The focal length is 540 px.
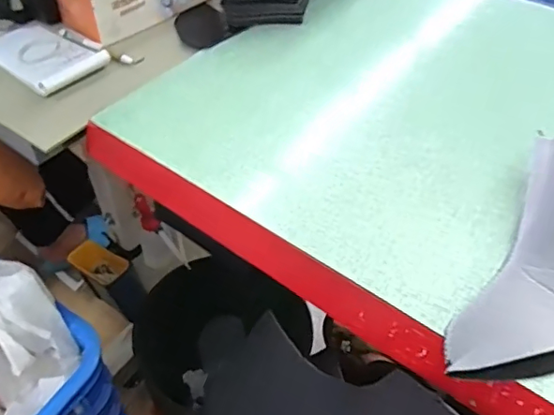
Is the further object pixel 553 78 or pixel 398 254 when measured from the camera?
pixel 553 78

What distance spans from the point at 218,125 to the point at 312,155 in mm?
104

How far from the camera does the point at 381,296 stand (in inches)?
16.13

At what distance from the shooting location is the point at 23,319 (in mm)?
540

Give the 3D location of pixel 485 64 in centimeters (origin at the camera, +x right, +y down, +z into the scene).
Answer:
(23.2, -16.1, 61.7)

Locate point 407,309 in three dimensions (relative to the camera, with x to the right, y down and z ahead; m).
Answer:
(0.094, 0.074, 0.404)

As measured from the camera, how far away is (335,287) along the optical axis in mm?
429

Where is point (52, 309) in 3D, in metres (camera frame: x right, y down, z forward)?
(-0.242, 0.110, 0.567)

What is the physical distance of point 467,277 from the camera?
42.1cm

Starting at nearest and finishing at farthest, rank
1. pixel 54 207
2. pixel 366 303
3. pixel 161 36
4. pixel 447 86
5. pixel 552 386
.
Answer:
pixel 552 386, pixel 366 303, pixel 447 86, pixel 161 36, pixel 54 207

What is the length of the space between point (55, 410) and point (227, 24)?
1.569 ft

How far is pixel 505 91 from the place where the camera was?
583mm

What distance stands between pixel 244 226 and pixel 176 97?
0.635ft

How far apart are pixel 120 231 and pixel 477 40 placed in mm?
591

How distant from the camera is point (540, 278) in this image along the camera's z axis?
41.2 cm

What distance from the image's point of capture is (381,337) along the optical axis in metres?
0.41

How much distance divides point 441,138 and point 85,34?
45.2cm

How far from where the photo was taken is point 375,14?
2.246 feet

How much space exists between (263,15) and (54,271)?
878 mm

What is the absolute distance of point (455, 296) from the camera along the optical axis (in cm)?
41.0

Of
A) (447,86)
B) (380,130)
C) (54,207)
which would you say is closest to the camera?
(380,130)

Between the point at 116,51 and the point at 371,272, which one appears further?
the point at 116,51

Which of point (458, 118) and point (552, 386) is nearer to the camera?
point (552, 386)
